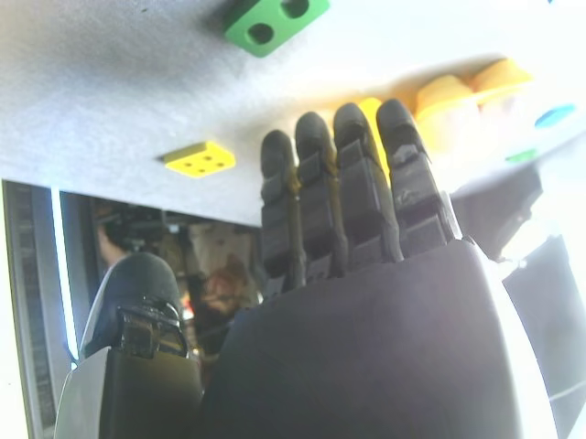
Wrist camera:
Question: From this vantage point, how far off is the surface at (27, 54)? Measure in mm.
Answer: 118

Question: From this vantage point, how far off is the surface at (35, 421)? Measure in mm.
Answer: 317

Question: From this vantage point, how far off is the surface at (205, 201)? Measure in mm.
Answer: 341

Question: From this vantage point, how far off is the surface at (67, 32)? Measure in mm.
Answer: 114

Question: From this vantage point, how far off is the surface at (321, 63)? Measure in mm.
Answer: 169

